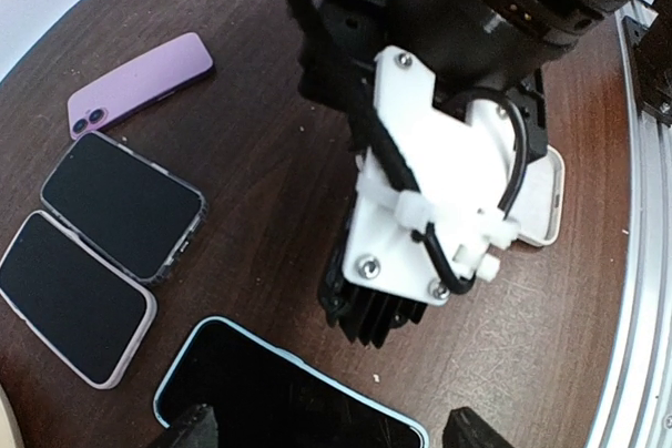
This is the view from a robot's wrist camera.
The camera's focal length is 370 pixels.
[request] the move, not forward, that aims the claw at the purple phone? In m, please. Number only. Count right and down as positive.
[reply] [-0.173, -0.095]
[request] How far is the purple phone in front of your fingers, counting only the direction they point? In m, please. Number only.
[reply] 0.258
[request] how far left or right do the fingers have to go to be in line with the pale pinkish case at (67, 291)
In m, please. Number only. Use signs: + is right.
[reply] -0.184
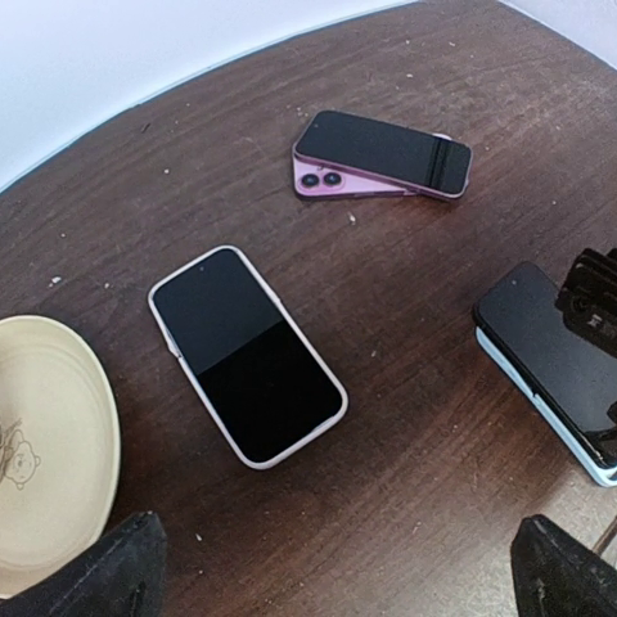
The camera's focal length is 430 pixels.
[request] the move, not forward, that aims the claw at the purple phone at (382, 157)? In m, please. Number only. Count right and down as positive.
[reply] [0.035, -0.071]
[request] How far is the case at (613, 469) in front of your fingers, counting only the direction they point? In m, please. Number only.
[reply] 0.111
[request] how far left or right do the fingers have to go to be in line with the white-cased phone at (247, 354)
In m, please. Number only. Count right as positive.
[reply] -0.058
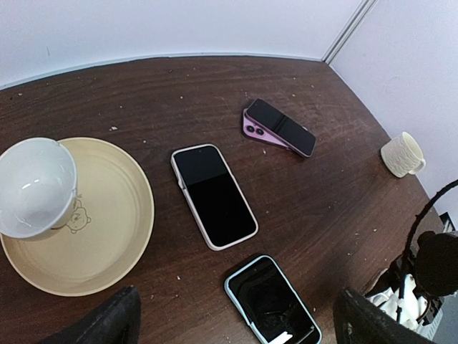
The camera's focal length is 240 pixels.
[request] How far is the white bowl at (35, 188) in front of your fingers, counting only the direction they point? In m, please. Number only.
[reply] 0.131
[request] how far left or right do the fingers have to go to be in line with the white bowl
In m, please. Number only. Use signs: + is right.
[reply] -0.241
